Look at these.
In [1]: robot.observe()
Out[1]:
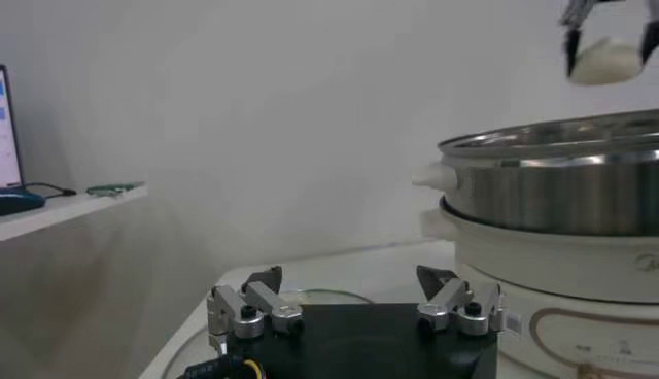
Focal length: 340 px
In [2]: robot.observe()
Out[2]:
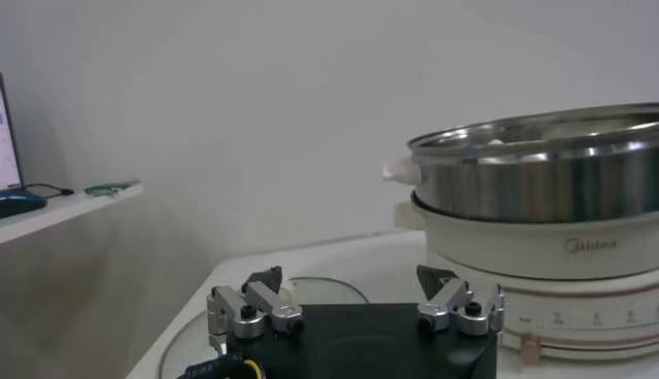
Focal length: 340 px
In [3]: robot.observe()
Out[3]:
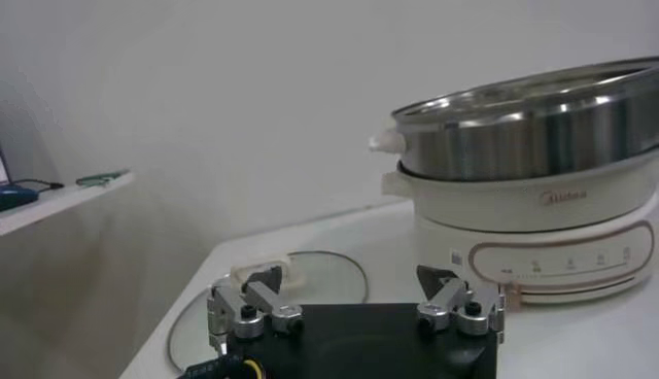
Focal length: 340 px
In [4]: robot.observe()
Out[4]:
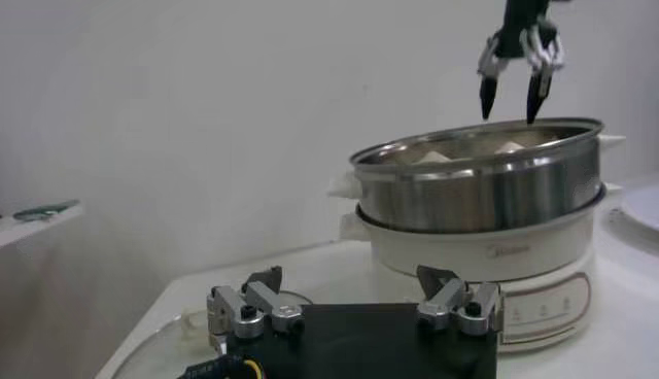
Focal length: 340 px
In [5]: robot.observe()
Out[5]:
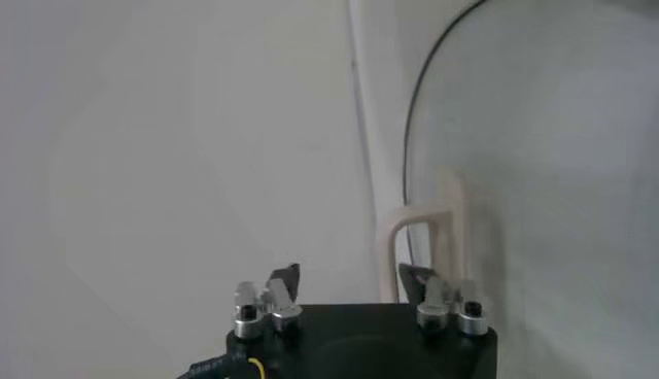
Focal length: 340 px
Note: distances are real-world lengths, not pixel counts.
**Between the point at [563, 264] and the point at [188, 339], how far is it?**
About 49.9 cm

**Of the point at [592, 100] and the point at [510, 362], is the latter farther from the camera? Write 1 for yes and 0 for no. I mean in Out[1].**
0

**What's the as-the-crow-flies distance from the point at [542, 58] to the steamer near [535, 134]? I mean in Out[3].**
About 52.2 cm

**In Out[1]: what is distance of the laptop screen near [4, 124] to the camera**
About 61.9 cm

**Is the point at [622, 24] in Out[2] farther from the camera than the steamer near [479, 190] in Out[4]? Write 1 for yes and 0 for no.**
1

